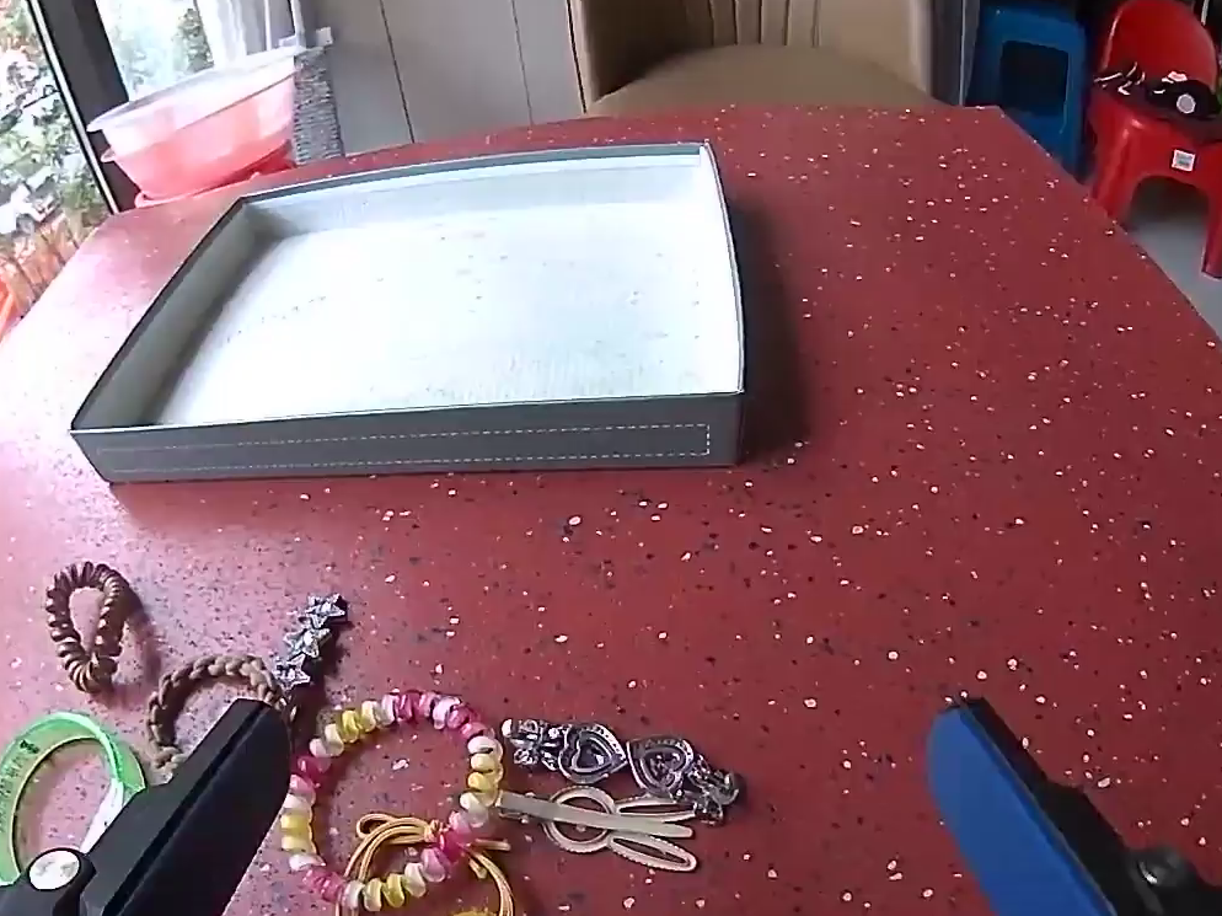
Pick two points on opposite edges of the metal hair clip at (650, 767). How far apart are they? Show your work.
Real size ≈ 6.7 cm
Opposite edges: (501, 727), (740, 791)
Size in the image = √((740 − 501)² + (791 − 727)²) = 247 px
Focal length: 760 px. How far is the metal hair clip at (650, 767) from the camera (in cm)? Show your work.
Distance from the camera = focal length × real size ÷ size in the image = 760 × 6.7 ÷ 247 = 20.6 cm
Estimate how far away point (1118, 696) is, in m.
0.197
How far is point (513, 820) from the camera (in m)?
0.197
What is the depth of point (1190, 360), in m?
0.299
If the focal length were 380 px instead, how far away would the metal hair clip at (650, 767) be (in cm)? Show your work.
Distance from the camera = focal length × real size ÷ size in the image = 380 × 6.7 ÷ 247 = 10.3 cm
